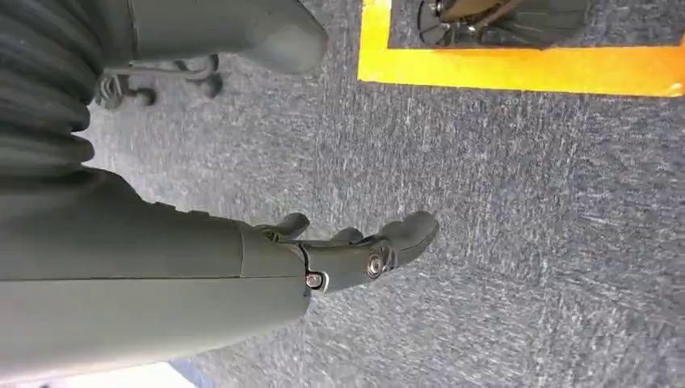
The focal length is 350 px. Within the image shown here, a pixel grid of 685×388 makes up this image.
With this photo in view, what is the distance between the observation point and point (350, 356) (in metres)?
0.950

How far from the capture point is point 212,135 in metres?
1.133

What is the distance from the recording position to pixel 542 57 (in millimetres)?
559

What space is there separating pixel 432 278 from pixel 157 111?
1162 mm

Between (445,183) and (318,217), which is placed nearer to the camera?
(445,183)

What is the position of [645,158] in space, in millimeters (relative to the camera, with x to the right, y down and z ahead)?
(444, -57, 509)

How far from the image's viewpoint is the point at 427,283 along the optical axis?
0.768 m

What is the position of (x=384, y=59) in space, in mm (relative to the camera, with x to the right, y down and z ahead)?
(85, -286, 727)

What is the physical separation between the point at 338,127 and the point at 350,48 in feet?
0.580

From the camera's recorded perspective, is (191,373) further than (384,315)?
Yes

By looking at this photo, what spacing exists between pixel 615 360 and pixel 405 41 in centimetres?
69.2

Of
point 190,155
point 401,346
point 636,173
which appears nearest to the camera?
point 636,173

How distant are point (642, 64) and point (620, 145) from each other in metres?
0.116

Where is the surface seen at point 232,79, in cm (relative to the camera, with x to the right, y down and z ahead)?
(-32.4, -34.2, 101.9)

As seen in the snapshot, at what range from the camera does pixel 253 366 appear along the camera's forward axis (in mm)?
1250

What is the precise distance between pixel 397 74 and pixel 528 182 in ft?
1.075

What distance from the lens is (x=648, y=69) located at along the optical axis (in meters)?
0.492

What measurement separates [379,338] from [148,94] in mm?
1213

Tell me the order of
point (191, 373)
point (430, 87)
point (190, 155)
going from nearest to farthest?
point (430, 87)
point (190, 155)
point (191, 373)

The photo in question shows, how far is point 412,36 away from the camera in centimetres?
69.6

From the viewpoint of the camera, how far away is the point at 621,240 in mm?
545

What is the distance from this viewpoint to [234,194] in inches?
44.35

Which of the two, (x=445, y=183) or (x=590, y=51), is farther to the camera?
(x=445, y=183)
